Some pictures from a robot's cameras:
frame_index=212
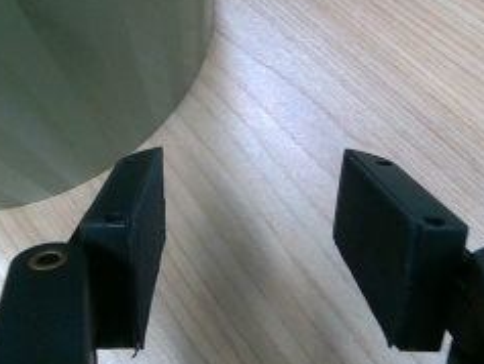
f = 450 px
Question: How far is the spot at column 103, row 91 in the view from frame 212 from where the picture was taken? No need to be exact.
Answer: ~117 mm.

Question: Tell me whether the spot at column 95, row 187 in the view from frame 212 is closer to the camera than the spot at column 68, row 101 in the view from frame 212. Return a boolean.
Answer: False

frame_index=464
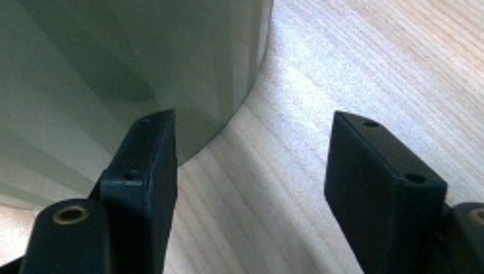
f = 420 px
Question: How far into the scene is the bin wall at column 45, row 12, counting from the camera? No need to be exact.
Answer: ~74 mm.

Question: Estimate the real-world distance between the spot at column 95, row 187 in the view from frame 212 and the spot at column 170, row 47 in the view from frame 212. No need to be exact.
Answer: ~52 mm.

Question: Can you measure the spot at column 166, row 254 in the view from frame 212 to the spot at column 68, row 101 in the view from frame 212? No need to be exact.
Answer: ~55 mm.

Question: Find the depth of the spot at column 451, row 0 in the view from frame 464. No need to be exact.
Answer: ~169 mm.

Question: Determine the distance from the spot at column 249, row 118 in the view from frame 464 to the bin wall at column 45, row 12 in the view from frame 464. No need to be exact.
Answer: ~91 mm.

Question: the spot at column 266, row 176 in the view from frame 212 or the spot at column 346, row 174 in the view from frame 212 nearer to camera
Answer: The spot at column 346, row 174 in the view from frame 212.

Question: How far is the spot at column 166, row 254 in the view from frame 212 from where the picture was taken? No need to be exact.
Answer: ~138 mm.

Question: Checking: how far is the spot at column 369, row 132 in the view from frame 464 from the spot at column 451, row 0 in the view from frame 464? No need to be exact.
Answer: ~109 mm.

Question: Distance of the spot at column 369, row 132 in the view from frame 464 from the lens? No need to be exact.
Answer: ~92 mm.

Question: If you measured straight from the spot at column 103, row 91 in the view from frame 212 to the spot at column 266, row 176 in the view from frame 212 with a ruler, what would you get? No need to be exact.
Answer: ~59 mm.

